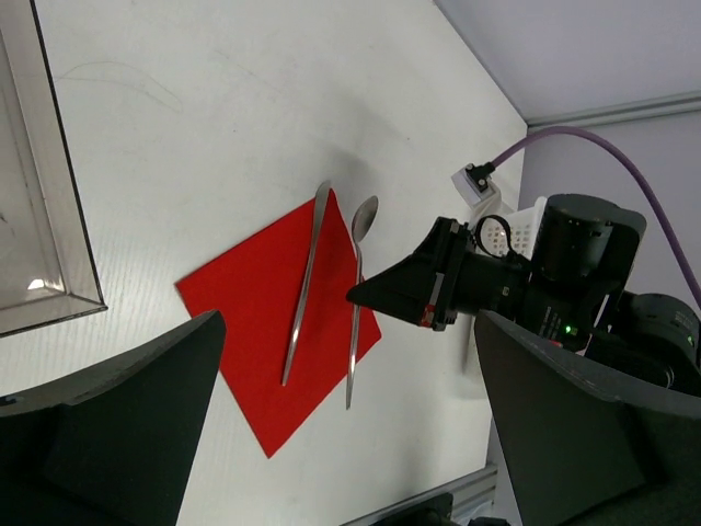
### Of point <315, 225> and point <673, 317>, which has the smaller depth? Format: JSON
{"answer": "point <673, 317>"}

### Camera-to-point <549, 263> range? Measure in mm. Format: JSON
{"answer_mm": 328}

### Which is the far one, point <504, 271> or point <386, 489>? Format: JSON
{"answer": "point <386, 489>"}

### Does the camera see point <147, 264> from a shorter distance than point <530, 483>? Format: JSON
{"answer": false}

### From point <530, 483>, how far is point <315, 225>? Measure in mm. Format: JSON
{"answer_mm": 364}

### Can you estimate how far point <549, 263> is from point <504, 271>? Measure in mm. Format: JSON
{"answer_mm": 41}

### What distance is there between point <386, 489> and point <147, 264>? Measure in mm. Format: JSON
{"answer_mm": 441}

